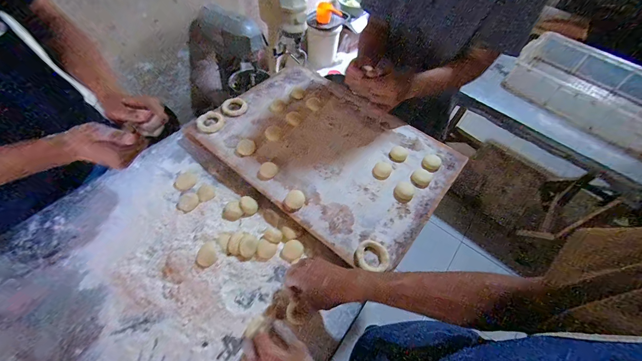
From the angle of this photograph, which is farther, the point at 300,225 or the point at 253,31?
the point at 253,31

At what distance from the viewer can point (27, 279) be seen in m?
0.51

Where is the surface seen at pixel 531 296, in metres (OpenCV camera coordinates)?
(0.284, 0.156, 0.366)

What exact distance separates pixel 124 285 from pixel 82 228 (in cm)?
18.0

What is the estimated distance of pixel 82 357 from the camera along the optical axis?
1.464 feet

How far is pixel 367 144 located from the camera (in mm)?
713

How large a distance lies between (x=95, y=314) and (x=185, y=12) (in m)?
1.92

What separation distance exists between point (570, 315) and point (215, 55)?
2.11m

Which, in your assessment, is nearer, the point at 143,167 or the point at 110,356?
the point at 110,356

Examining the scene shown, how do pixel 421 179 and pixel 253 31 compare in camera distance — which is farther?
pixel 253 31

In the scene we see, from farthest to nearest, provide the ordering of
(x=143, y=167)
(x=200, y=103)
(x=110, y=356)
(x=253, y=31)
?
1. (x=200, y=103)
2. (x=253, y=31)
3. (x=143, y=167)
4. (x=110, y=356)

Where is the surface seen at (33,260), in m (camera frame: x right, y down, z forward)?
(-0.562, 0.156, 0.533)

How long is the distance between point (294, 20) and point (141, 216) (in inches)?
74.03

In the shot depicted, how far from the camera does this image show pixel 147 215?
1.982 feet

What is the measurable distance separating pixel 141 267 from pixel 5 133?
34.0cm

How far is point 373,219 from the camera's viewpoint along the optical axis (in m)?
0.58

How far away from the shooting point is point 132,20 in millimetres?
1586

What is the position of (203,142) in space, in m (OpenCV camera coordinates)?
(-0.301, -0.098, 0.695)

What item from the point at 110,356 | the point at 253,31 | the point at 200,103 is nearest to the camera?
the point at 110,356

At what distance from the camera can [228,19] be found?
1716 mm

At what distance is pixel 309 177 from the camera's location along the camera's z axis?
0.64 meters

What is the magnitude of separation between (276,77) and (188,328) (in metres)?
0.73

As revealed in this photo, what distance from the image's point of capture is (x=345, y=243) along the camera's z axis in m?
0.55
